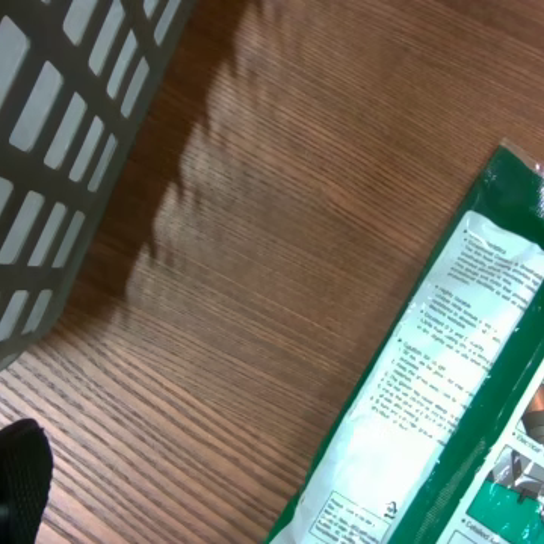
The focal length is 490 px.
[request] Looking down the gripper's axis, how far ahead of the tips is the green glove packet near (503,377)? A rough figure will do. Don't use digits.
[reply] Thirteen centimetres.
[request] Is the target, the green glove packet near (503,377), left or right of where the fingers are?
[reply] Right.
